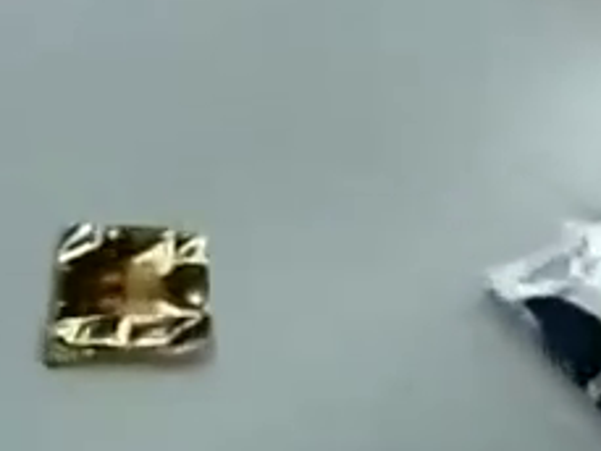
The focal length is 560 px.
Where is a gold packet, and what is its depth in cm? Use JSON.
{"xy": [129, 284], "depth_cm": 21.7}
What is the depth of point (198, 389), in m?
0.19
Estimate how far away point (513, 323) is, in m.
0.21
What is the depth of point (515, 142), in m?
0.27
